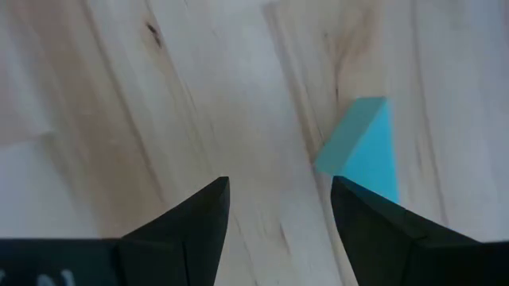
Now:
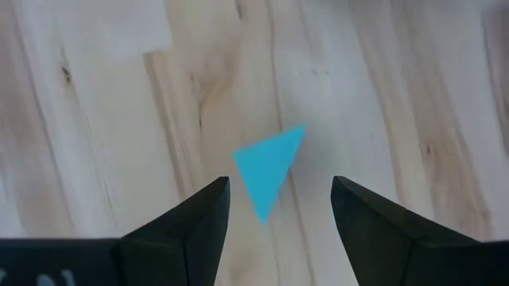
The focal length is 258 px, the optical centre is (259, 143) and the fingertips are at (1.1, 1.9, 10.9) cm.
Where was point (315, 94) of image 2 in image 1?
[454, 51]
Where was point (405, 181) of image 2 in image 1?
out of view
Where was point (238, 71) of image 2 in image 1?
[376, 25]
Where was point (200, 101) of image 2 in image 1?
[336, 62]
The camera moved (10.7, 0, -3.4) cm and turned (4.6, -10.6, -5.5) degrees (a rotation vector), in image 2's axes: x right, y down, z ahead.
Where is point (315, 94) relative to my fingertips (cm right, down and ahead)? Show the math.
Match in image 1: (454, 51)
Lens distortion: small
Without the rotation = (454, 51) rotated by (-4.6, 10.6, 5.5) degrees = (545, 84)
Parallax in x = 545 - 315 = 230 px
Pixels from centre = 545 - 259 = 286 px
Depth = (focal length · move right - pixels from centre · move ahead) / parallax = (258 · 10.7 - 286 · (-3.4)) / 230 = (2760.6 - (-972.4)) / 230 = 3733 / 230 = 16.2 cm
Right of the camera = (x - centre x) · depth / focal length = (315 - 259) · 16.2 / 258 = 3.5 cm
Down from the camera = (y - centre y) · depth / focal length = (94 - 143) · 16.2 / 258 = -3.1 cm
From the fingertips = (right, down, depth) - fingertips = (3.5, -3.1, 16.2) - (1.1, 1.9, 10.9) = (2.4, -5.0, 5.3) cm
Is that point where the fingertips would close? no
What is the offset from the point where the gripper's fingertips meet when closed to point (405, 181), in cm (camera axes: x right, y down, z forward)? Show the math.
Match in image 1: out of view, so can't triangulate
Estimated depth ≈ 16.0 cm
Right of the camera = (x - centre x) · depth / focal length = (405 - 259) · 16.0 / 258 = 9.1 cm
Down from the camera = (y - centre y) · depth / focal length = (181 - 143) · 16.0 / 258 = 2.4 cm
From the fingertips = (right, down, depth) - fingertips = (9.1, 2.4, 16.0) - (1.1, 1.9, 10.9) = (8.0, 0.5, 5.1) cm
Is that point where the fingertips would close? no
